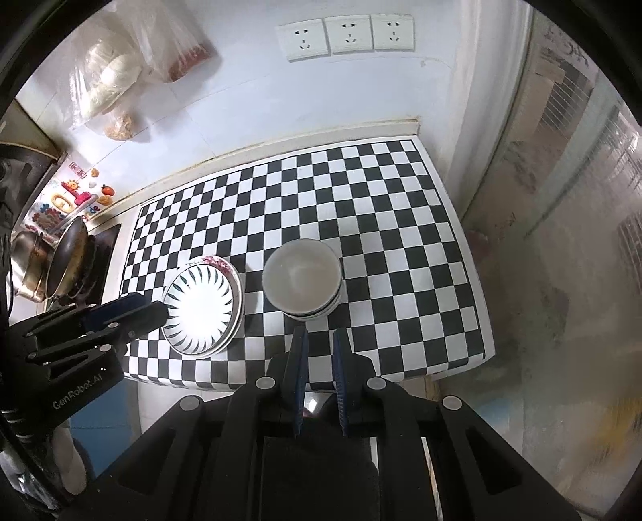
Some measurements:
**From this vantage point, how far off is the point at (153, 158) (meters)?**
0.514 m

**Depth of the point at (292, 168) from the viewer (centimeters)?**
54.8 cm

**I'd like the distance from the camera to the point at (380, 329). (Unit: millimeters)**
381 mm

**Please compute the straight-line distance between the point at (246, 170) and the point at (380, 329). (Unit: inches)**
19.4 in

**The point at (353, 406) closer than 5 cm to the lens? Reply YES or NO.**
NO

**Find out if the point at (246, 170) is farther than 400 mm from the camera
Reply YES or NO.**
YES

